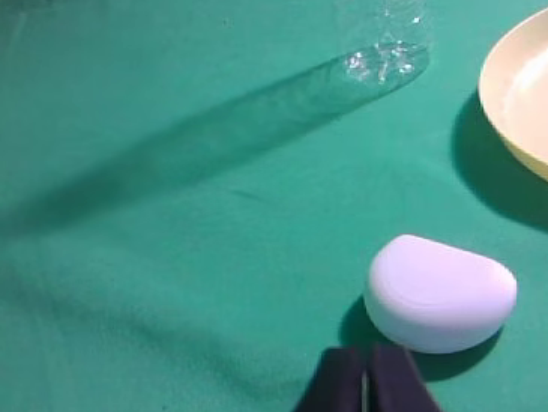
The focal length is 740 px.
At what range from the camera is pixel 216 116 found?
462 millimetres

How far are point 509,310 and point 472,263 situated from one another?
0.072ft

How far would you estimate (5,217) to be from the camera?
44.4cm

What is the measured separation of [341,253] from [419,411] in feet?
0.815

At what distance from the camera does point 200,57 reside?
524 mm

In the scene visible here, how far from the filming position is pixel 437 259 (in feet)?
0.913

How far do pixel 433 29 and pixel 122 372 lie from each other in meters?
0.281

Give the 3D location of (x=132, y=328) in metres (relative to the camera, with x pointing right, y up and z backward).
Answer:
(-0.064, -0.056, -0.347)

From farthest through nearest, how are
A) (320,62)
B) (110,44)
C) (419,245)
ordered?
(110,44) > (320,62) > (419,245)

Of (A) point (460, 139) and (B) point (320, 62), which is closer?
(A) point (460, 139)

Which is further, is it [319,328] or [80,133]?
[80,133]

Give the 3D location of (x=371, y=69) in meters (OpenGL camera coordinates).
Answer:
(0.058, 0.081, -0.437)

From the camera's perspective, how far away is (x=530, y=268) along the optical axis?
29.9cm

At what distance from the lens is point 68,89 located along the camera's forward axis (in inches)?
21.24

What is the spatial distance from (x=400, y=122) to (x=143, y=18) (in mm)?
275

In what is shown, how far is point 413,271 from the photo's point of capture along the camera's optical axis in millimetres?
277

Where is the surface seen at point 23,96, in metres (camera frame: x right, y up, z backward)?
(-0.175, 0.077, -0.548)

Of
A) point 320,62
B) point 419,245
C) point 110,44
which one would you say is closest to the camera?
point 419,245

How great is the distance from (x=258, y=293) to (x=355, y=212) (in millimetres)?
63

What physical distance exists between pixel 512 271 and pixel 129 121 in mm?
279

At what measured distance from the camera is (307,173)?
0.392 m

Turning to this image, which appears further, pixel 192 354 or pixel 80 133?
pixel 80 133

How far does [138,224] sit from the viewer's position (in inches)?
15.88
